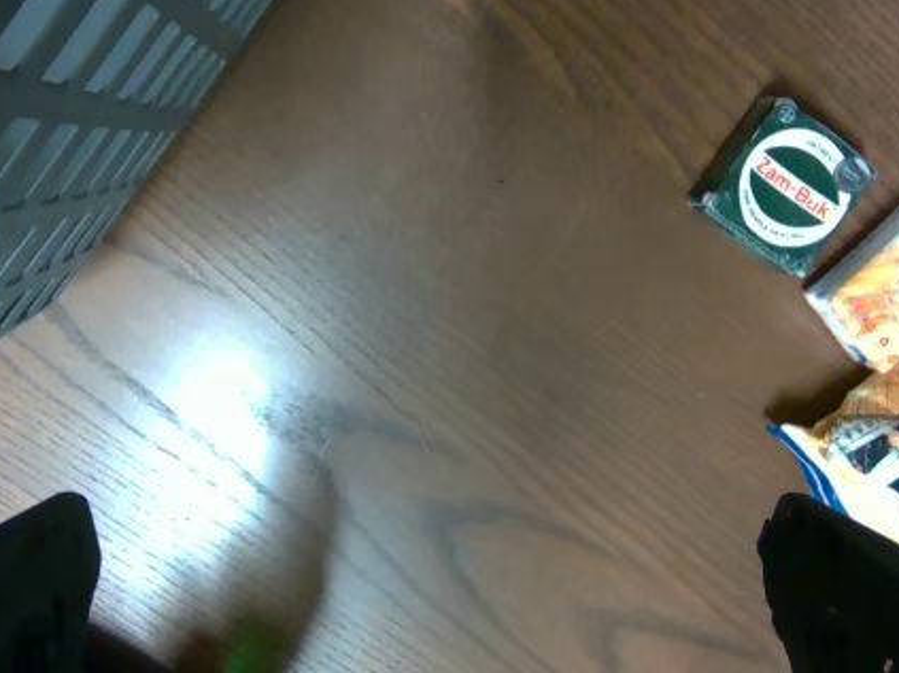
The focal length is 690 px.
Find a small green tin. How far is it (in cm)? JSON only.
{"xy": [781, 187], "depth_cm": 32.5}
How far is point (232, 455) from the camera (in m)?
0.36
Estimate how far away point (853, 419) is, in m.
0.34
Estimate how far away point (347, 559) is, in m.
0.37
